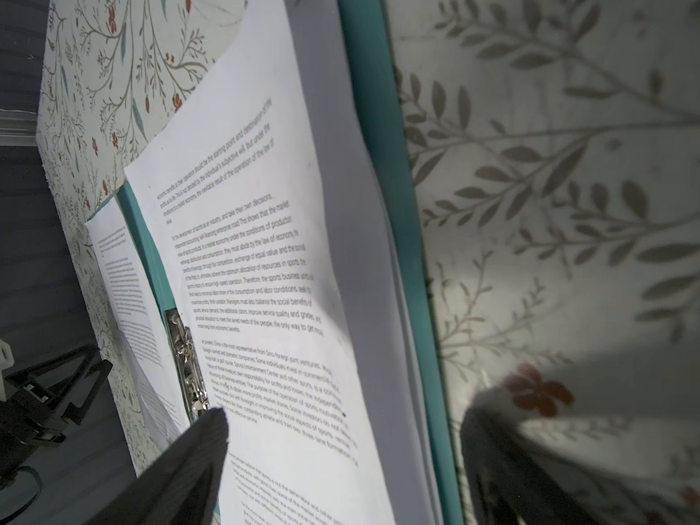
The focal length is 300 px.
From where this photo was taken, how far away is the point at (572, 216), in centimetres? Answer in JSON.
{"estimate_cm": 6.8}
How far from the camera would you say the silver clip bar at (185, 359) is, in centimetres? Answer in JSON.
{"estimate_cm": 24.9}
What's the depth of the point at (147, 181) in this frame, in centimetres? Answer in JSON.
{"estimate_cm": 21.7}
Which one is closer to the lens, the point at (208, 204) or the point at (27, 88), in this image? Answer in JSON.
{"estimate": "point at (208, 204)"}
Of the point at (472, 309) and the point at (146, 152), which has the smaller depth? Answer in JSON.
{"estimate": "point at (472, 309)"}
